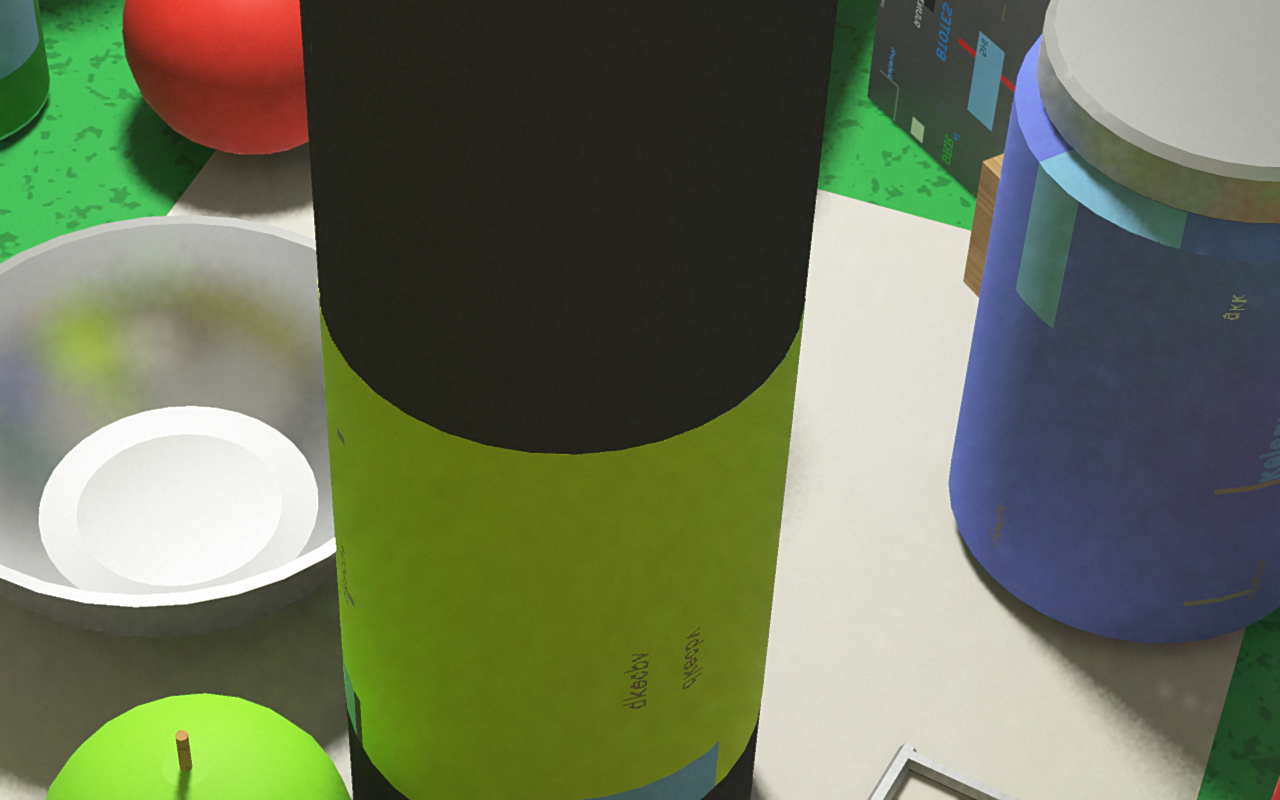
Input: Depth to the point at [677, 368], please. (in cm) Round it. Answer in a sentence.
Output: Along the camera's viewing axis, the point at [677, 368] is 46 centimetres out.
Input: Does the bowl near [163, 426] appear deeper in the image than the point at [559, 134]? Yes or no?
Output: Yes.
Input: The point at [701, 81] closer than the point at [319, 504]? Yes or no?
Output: Yes.
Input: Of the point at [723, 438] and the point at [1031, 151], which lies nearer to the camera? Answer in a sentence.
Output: Comparing the point at [723, 438] and the point at [1031, 151], the smaller distance from the camera belongs to the point at [723, 438].
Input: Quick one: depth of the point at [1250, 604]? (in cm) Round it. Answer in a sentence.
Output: Looking through the camera, the point at [1250, 604] is about 63 centimetres away.
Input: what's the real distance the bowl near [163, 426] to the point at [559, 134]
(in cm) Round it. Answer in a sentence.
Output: Measured point to point, the bowl near [163, 426] and the point at [559, 134] are 28 centimetres apart.
